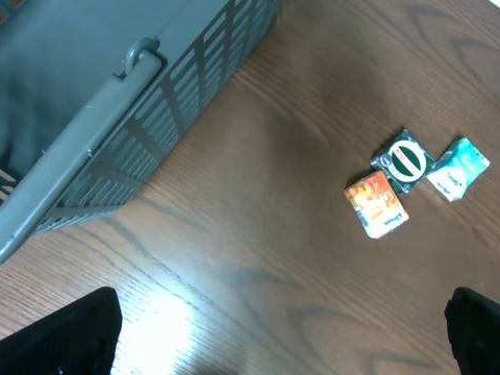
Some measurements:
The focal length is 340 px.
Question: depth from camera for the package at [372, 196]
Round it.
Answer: Around 43 centimetres

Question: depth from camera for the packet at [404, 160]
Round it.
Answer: Around 45 centimetres

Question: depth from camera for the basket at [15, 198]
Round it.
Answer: Around 16 centimetres

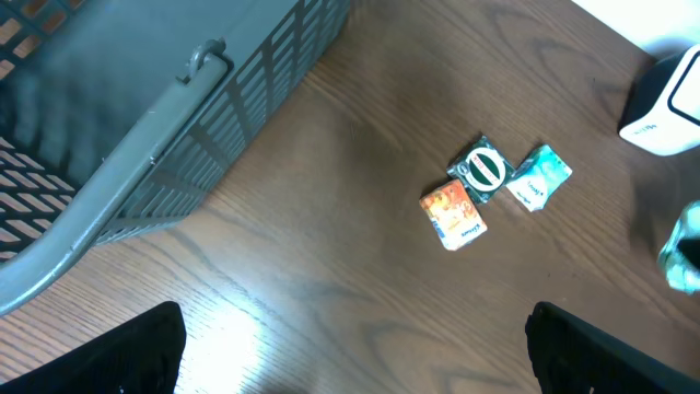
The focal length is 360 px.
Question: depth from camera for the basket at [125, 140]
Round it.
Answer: Around 18 centimetres

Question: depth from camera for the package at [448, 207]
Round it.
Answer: Around 43 centimetres

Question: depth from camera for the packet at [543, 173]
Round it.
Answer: Around 45 centimetres

